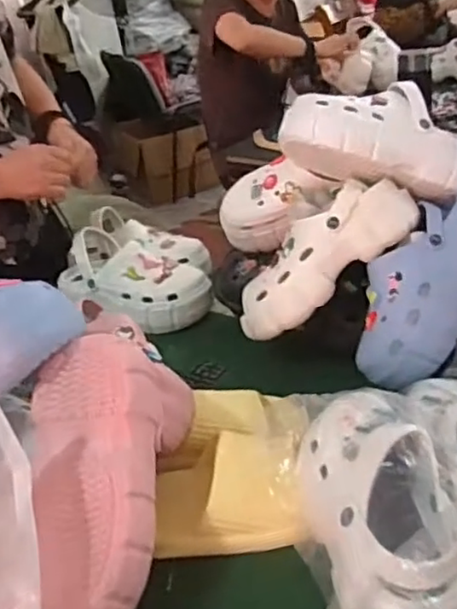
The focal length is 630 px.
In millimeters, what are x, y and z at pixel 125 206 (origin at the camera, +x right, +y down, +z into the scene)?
(-261, -253, 1659)

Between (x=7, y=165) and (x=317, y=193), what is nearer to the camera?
(x=317, y=193)

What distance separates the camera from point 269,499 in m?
0.606

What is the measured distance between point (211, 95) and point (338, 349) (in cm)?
134.7

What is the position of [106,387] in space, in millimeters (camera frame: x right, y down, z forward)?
(-105, 72, 570)

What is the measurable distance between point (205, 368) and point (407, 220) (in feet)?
1.151

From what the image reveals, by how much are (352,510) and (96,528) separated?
0.203 m

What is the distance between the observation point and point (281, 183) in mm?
895

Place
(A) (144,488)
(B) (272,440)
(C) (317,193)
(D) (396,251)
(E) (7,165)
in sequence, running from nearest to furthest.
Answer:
(A) (144,488) → (B) (272,440) → (D) (396,251) → (C) (317,193) → (E) (7,165)

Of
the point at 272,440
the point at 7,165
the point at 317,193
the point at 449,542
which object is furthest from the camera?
the point at 7,165

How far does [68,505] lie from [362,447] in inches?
9.87

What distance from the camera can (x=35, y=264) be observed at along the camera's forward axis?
1139mm

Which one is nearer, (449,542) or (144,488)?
(449,542)

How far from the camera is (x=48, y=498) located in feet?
1.772

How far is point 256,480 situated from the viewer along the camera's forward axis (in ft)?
2.035

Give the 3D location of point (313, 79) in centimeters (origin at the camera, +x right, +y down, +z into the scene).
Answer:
(28.2, -74.7, 205.7)

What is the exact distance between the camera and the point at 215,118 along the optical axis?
2039mm

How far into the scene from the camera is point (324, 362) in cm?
89.9

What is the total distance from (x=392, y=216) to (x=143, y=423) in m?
0.406

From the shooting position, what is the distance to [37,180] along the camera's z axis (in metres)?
0.967

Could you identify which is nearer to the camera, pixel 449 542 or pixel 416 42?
pixel 449 542

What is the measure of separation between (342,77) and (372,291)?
49.58 inches

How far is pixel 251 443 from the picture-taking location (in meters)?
0.641
